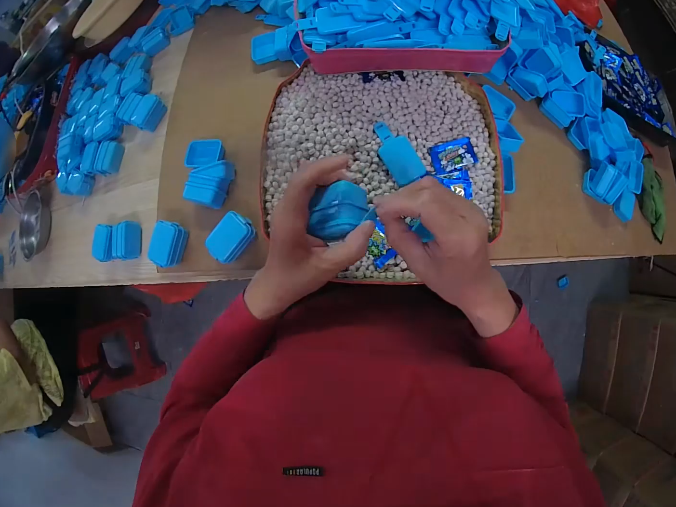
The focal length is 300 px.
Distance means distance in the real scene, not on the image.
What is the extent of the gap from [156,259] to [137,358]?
1329 millimetres

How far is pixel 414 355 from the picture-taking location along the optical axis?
24.9 cm

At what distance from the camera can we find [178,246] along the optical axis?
37.0cm

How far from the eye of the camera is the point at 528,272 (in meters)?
1.07

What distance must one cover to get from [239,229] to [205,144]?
0.15 m

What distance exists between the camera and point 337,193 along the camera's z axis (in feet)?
0.79

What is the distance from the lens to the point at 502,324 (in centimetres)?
23.4

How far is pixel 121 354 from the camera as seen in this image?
51.99 inches

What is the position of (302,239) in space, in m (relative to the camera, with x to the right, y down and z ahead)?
(-0.028, -0.011, 0.233)

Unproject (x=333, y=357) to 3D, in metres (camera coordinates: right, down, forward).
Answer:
(-0.005, 0.089, 0.246)

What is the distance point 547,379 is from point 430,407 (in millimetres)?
172

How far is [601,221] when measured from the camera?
348mm

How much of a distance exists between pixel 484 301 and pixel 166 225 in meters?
0.39

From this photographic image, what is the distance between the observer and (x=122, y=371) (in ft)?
4.35

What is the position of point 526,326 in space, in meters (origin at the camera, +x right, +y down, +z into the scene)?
(0.192, 0.075, 0.253)

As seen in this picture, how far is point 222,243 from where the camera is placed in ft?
1.14
